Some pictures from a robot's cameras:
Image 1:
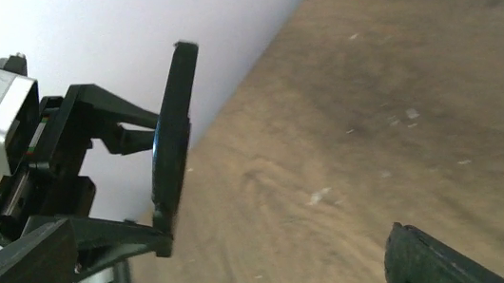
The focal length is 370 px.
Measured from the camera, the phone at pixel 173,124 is 17.7 centimeters away.
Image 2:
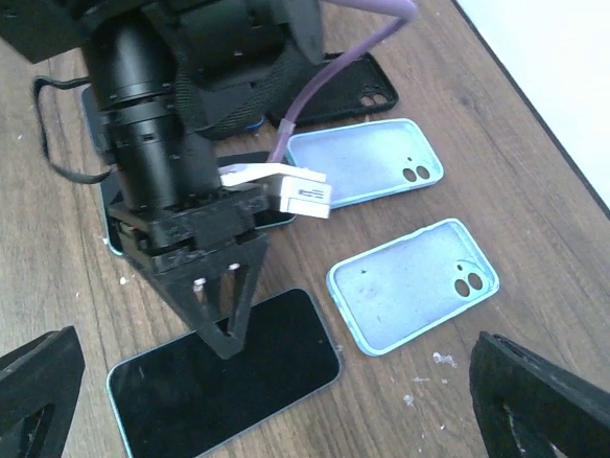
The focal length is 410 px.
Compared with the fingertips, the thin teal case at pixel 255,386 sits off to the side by 1.6 centimeters left.
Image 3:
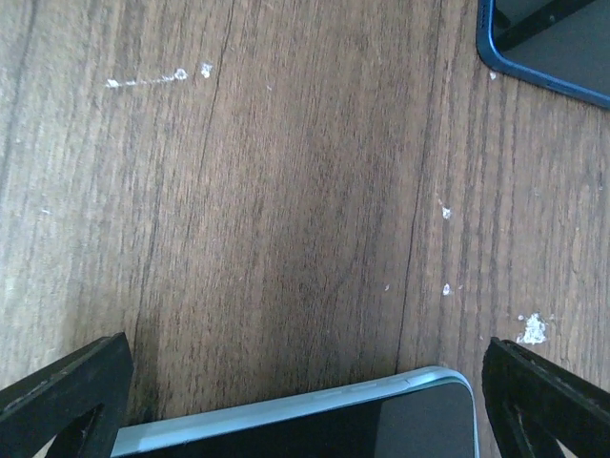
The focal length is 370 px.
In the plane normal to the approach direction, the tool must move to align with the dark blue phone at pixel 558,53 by 11.8 centimeters right and 7.3 centimeters up.
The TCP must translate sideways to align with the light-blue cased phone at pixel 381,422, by 2.6 centimeters right.
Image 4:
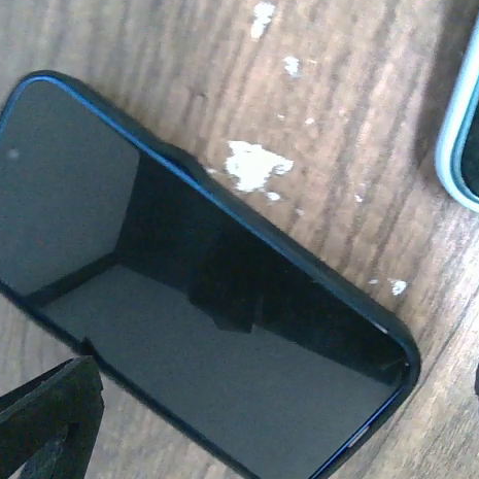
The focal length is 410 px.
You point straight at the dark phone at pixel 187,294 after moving 3.1 centimeters left and 0.2 centimeters up.
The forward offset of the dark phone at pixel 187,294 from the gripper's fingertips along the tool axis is 3.4 centimeters.
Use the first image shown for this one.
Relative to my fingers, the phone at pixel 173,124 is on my left.
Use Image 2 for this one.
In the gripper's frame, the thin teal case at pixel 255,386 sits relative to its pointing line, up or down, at 14.9 centimeters down.
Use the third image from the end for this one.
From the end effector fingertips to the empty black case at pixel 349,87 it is 38.0 centimeters.
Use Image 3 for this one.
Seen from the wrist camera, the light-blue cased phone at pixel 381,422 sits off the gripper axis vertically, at 4.5 centimeters down.
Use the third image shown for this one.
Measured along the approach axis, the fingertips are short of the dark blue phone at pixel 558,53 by 12.3 centimeters.
